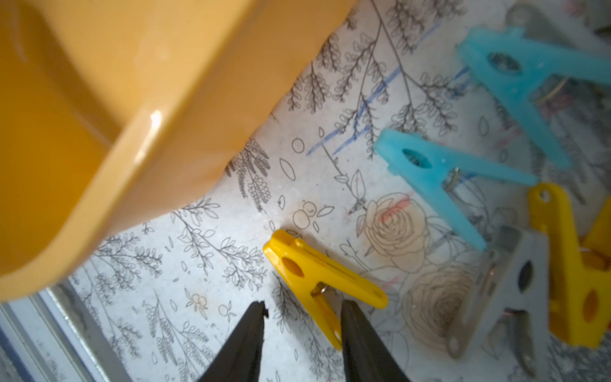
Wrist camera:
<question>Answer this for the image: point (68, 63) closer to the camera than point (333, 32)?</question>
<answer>no</answer>
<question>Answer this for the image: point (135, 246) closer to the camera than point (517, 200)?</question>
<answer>no</answer>
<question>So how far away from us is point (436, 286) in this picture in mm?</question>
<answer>94</answer>
